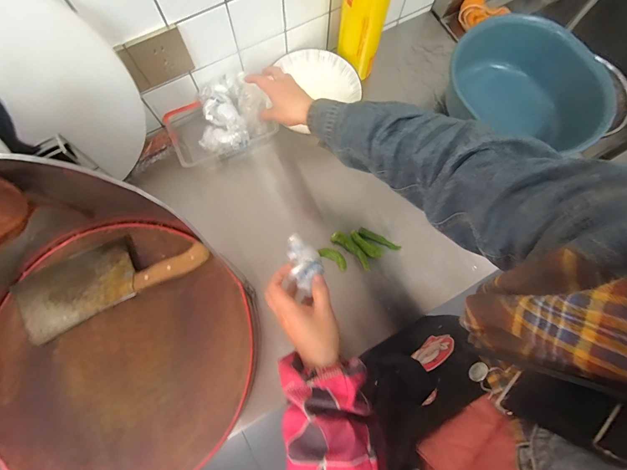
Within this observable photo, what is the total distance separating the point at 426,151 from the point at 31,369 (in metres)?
0.67

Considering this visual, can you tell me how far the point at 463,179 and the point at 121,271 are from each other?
1.729 feet

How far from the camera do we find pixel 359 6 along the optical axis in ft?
1.91

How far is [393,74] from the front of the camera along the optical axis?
76.7 centimetres

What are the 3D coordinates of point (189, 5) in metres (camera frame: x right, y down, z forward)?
(-0.191, -0.356, 0.493)

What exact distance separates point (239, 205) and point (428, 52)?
0.61 metres

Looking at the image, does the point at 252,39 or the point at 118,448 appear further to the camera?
the point at 252,39

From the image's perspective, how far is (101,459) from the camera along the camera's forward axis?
47.0 centimetres

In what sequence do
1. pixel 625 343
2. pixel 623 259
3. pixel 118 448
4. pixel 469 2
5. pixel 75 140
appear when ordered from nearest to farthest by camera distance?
pixel 625 343 < pixel 623 259 < pixel 118 448 < pixel 75 140 < pixel 469 2

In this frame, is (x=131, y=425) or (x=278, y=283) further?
(x=131, y=425)

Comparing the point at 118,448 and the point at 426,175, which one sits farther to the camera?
the point at 118,448

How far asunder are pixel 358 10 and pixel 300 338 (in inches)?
23.13

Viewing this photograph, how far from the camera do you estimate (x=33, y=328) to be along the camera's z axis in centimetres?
51.9

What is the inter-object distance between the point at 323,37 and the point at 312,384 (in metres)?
0.69

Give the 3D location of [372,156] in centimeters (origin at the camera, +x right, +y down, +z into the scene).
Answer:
(7.7, -10.3, 41.4)

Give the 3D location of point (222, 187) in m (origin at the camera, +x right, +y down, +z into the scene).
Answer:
(-0.238, -0.124, 0.833)

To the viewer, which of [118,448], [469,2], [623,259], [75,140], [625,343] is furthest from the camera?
[469,2]

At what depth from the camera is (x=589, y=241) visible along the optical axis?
18.2cm

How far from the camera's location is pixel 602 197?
20.6cm

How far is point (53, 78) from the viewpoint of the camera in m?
0.45

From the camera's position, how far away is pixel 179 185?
775 millimetres

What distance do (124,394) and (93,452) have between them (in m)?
0.08

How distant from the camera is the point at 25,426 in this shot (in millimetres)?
486
